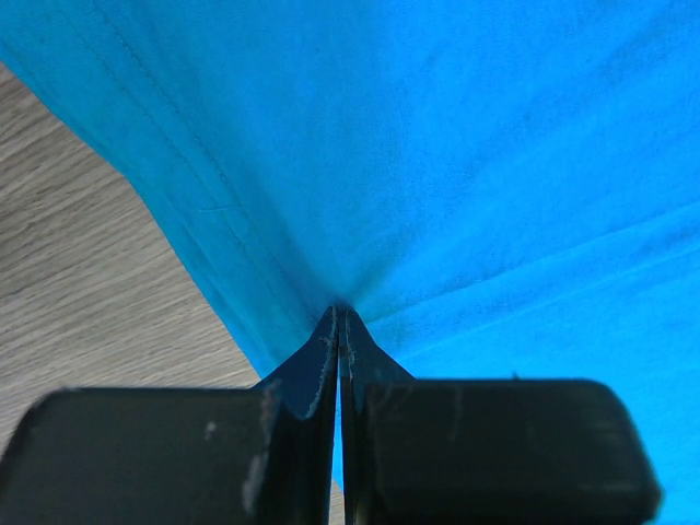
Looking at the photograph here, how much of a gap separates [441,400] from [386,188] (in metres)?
0.102

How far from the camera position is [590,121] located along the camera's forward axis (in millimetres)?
120

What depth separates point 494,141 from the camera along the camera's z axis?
122 millimetres

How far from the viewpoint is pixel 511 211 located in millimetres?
133

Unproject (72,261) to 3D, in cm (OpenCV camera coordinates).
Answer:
(-9.3, -0.1, 14.3)

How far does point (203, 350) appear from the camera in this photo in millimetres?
162

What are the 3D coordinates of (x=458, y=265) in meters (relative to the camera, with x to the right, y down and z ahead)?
(0.036, 0.000, 0.142)

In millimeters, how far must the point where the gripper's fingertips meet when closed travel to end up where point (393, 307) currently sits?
19

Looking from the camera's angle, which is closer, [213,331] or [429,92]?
[429,92]

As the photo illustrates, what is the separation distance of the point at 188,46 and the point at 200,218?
0.049 m

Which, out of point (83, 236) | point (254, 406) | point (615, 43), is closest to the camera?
point (254, 406)

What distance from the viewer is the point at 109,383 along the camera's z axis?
0.563 feet

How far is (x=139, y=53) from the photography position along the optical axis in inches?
4.43

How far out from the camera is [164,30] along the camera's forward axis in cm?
10.9

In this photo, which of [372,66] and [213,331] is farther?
[213,331]

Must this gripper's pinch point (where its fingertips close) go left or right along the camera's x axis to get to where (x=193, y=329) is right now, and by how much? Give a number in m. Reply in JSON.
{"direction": "left", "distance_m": 0.055}

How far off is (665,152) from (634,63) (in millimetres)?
29

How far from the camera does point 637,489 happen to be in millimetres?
30

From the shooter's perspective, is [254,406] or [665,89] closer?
[254,406]

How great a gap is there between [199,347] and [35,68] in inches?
3.94

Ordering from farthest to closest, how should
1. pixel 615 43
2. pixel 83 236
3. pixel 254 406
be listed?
pixel 83 236
pixel 615 43
pixel 254 406

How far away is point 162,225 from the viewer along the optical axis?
136 millimetres

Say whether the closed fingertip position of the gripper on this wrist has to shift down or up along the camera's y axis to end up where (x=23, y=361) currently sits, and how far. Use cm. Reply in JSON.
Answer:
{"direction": "down", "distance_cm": 2.0}

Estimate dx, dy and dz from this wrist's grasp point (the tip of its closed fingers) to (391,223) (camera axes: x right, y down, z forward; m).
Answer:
(0.016, -0.031, -0.014)

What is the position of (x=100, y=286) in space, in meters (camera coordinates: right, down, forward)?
(-0.087, 0.007, 0.148)

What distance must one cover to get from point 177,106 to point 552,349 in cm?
15.1

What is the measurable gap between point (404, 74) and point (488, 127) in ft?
0.092
